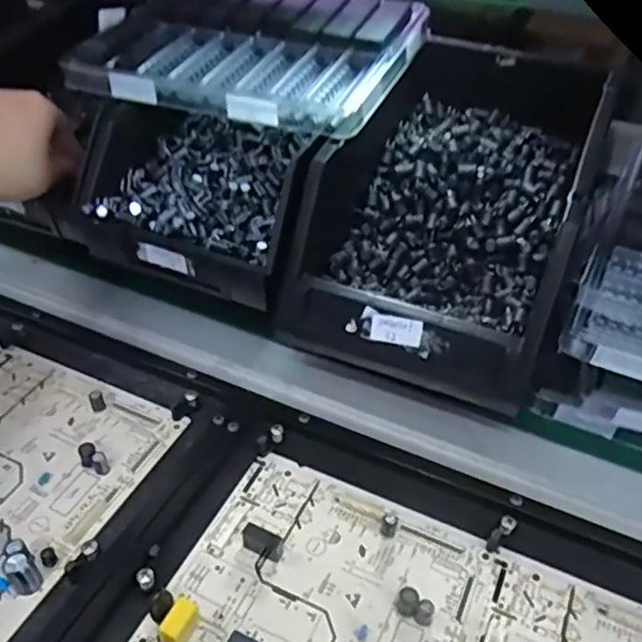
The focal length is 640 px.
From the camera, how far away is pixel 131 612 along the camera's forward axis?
30.5cm

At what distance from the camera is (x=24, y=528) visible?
340 millimetres

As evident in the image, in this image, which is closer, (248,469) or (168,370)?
(248,469)

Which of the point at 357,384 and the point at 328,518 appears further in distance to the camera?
the point at 357,384

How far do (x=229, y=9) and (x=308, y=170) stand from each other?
0.196m

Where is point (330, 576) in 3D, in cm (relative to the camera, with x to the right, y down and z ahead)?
(0.5, 13.1, 32.4)

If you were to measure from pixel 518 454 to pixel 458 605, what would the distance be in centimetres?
10.0

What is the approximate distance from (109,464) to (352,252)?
20.6 centimetres

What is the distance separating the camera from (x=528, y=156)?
18.11 inches

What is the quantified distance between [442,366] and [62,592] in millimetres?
232

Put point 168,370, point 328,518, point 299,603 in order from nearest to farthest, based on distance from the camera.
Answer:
point 299,603 < point 328,518 < point 168,370

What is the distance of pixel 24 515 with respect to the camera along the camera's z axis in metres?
0.347

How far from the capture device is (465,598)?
1.039 ft

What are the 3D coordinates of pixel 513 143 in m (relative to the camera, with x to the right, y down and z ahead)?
(0.140, -0.129, 0.467)

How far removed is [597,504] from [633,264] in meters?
0.142

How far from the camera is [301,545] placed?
0.337m

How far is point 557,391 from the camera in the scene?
1.285 ft

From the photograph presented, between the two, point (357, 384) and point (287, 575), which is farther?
point (357, 384)

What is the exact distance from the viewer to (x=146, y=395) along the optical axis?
412 mm

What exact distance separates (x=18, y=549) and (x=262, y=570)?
12.0 cm

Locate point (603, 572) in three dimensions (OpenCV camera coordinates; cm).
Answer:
(14.8, 13.2, 32.9)

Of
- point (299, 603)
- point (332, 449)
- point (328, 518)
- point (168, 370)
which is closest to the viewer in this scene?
point (299, 603)

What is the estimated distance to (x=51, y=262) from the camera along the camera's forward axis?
1.619 ft
